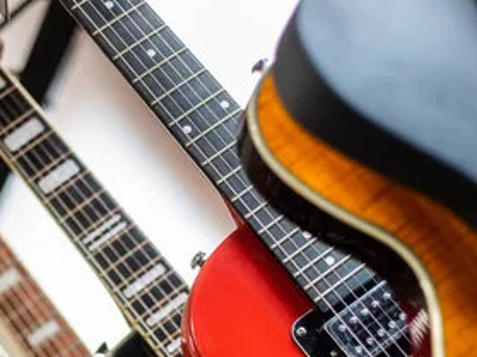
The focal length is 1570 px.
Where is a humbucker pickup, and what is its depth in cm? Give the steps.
Location: (370, 327)
Endpoints: (337, 344), (400, 310)
Size in pixels = sqrt((400 - 337)^2 + (344 - 310)^2) = 72 px
True size: about 5.8 cm
Distance = focal length * true size / size in pixels = 1570 * 5.8 / 72 = 126.5 cm
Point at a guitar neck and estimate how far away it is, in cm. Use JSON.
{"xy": [130, 46], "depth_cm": 137.0}
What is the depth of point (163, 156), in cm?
165.3
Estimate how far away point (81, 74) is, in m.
1.918
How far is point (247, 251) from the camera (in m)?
1.275
